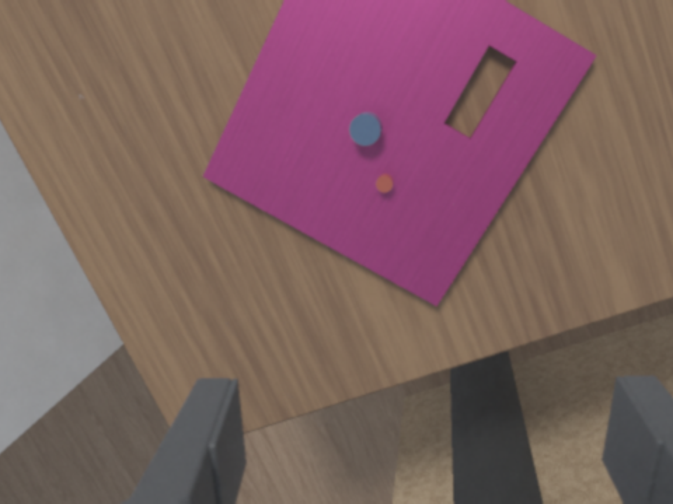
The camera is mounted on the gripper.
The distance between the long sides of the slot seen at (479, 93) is 1.8 cm.
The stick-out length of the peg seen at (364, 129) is 1.3 cm.
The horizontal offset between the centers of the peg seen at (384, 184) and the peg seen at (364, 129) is 3.2 cm.
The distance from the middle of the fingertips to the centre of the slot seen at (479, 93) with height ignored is 5.3 cm.
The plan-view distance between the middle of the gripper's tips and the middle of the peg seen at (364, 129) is 4.9 cm.
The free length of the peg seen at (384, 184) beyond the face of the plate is 0.8 cm.
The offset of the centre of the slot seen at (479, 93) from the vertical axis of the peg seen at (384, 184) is 7.1 cm.
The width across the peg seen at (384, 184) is 0.9 cm.
